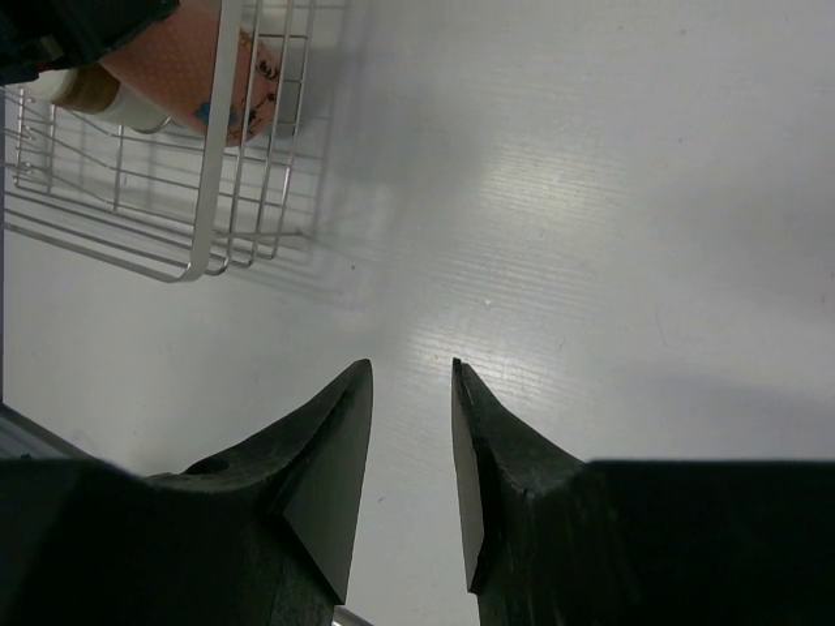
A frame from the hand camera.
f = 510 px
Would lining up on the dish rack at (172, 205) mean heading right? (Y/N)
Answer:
N
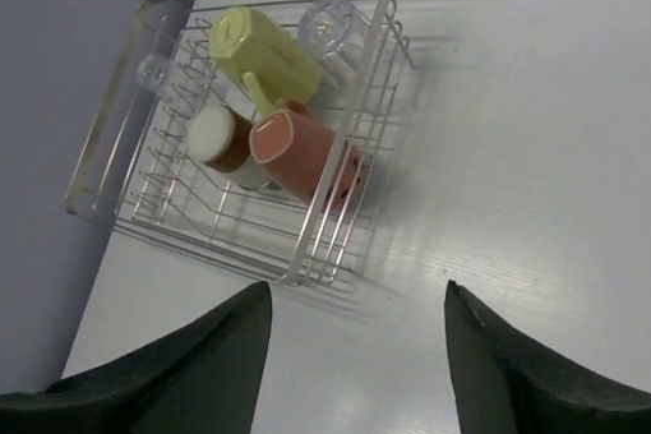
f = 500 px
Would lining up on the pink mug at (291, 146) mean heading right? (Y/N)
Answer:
N
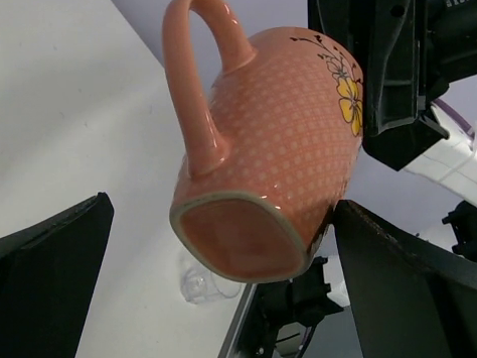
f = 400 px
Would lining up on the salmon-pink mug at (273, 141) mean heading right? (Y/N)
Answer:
Y
